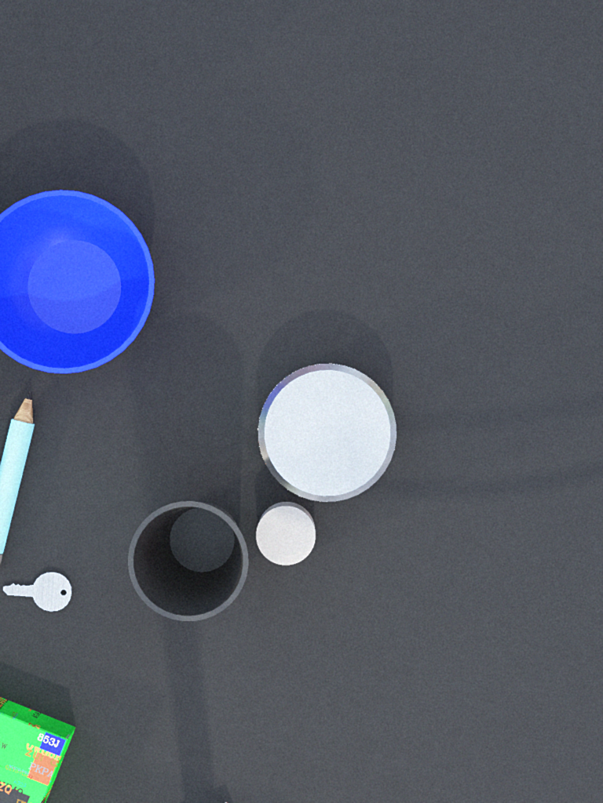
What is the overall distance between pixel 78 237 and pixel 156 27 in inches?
5.62

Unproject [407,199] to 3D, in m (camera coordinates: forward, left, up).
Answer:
(0.773, -0.068, 0.129)

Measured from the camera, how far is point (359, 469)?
2.429ft

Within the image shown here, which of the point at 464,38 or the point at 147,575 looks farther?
the point at 464,38

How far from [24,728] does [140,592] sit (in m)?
0.145

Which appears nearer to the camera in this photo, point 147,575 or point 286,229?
point 147,575

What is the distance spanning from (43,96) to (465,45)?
0.271 meters

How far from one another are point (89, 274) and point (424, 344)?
21.7cm

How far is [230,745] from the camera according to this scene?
2.551 feet

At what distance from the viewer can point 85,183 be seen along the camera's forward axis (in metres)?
0.773

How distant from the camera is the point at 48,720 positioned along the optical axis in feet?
2.524

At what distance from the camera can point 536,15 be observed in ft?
2.531

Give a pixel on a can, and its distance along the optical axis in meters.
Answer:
(327, 432), 0.740 meters

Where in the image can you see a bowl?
[71, 281]

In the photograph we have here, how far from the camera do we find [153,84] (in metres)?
0.772

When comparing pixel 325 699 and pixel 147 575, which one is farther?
pixel 325 699

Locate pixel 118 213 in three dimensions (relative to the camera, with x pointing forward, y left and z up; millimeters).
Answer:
(731, 111, 113)

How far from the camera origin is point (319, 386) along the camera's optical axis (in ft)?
2.426

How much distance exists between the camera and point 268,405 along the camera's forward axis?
0.741m
